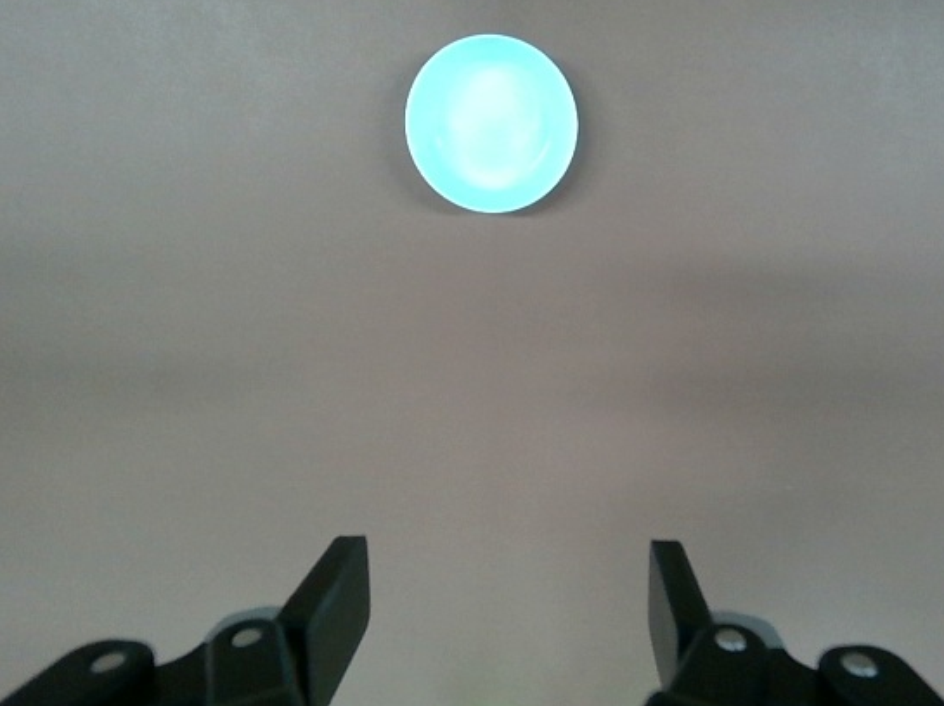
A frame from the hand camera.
- The gripper must shift which way to line up with the light blue bowl at column 492, row 123, left or right?
- left
- What is the projected distance from the fingertips to the light blue bowl at column 492, row 123 along the approach direction in millimeters?
- 363 mm
- Would you say the end effector should go up or down, in its camera view, to point directly at the light blue bowl at column 492, row 123?
- up
